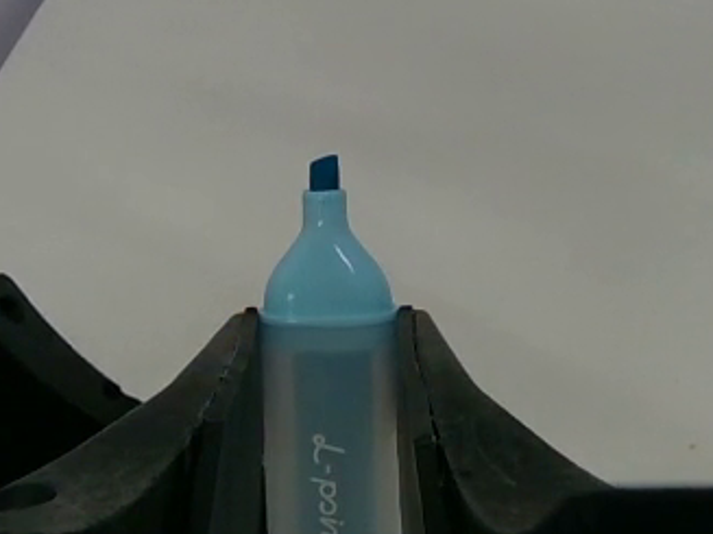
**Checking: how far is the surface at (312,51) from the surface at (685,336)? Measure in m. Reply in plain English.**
The surface at (685,336) lies at a distance from the surface at (312,51) of about 0.270 m.

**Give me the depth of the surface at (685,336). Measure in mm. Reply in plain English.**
The surface at (685,336) is at a depth of 359 mm.

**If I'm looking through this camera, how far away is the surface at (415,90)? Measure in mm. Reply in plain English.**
From the lens, the surface at (415,90) is about 464 mm away.

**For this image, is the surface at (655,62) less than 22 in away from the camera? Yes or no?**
yes

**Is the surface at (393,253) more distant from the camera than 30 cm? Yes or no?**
yes

